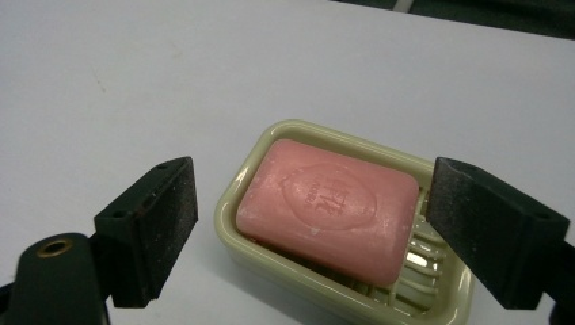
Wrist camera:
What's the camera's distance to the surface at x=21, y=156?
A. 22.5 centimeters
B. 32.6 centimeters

A

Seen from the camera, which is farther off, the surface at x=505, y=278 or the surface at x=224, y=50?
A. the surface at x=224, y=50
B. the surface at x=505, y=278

A

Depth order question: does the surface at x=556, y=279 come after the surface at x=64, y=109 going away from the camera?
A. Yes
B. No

B

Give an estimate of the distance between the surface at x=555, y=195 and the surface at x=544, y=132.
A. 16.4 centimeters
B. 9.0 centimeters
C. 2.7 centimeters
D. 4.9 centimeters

D

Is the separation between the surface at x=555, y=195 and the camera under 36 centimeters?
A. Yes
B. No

A

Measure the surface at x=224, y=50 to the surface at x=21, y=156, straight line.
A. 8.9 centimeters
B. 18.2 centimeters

B

